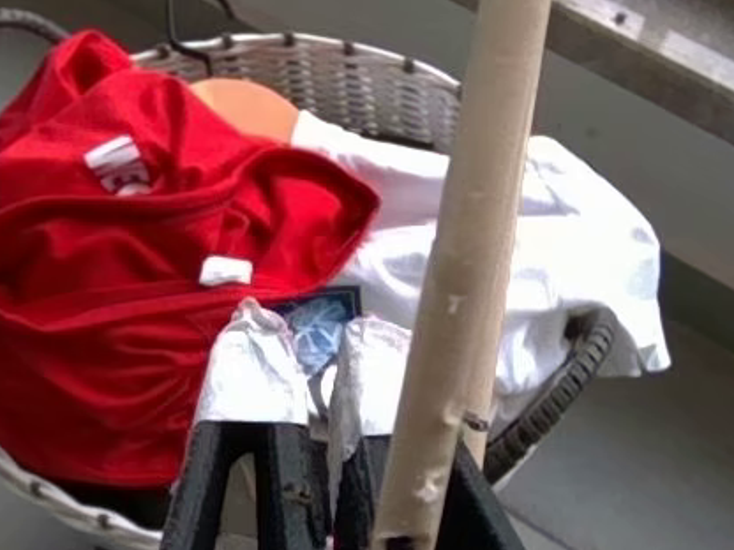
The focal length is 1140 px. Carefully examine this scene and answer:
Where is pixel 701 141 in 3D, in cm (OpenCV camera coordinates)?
(23.4, -9.3, 87.2)

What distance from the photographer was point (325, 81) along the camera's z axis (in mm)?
758

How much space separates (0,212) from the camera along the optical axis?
0.554 meters

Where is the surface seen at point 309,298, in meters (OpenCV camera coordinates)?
(-0.033, 0.013, 0.629)

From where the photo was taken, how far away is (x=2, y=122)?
2.279ft

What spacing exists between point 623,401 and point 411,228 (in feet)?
1.333

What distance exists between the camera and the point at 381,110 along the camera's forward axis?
76.3cm

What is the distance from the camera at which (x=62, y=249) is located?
0.560 metres

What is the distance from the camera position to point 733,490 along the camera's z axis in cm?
96.7

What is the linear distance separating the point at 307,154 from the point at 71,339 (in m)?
0.173

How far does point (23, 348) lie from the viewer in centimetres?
56.2

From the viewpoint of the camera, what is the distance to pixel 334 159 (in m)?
0.681

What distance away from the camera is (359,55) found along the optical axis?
0.743m

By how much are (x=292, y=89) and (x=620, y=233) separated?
240 mm

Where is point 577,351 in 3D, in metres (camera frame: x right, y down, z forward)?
(0.102, 0.039, 0.587)

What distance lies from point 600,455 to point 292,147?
1.524 ft
